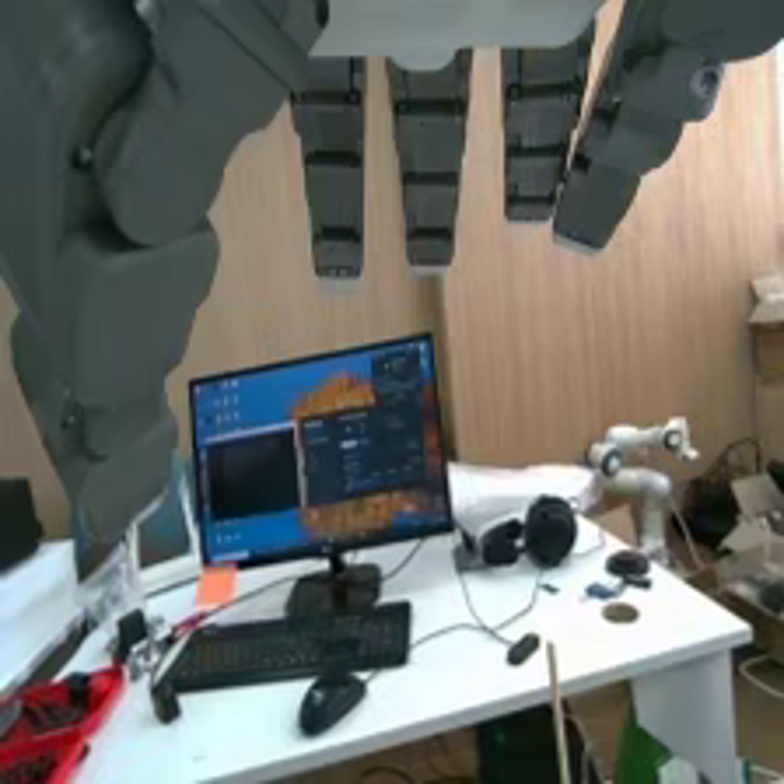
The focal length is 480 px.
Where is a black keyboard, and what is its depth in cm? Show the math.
Pixel: (264, 652)
Edge pixels: (175, 664), (407, 633)
Span in the image = sqrt((407 - 175)^2 + (664 - 633)^2) = 234 px
Physical span: about 43.3 cm
Distance = focal length * physical span / span in the image = 480 * 43.3 / 234 = 88.8 cm
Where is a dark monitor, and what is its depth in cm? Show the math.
Pixel: (330, 456)
Edge pixels: (197, 480), (443, 449)
Span in the image = sqrt((443 - 197)^2 + (480 - 449)^2) = 248 px
Physical span: about 54.2 cm
Distance = focal length * physical span / span in the image = 480 * 54.2 / 248 = 104.9 cm
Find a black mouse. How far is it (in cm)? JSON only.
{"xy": [334, 694], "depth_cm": 69.9}
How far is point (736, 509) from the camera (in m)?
2.776
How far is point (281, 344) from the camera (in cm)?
268.4
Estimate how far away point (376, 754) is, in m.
1.791
